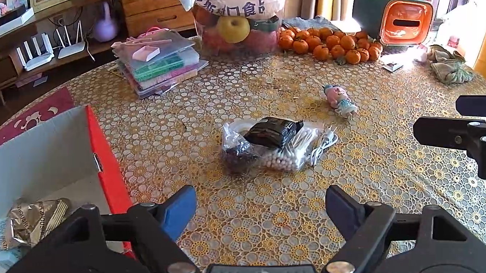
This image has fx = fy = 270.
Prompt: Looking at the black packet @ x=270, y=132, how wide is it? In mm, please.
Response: 59 millimetres

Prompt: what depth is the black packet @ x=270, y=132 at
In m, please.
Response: 0.338 metres

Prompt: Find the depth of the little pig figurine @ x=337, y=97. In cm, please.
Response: 43.0 centimetres

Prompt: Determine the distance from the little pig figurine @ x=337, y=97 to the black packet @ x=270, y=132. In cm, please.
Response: 15.5 centimetres

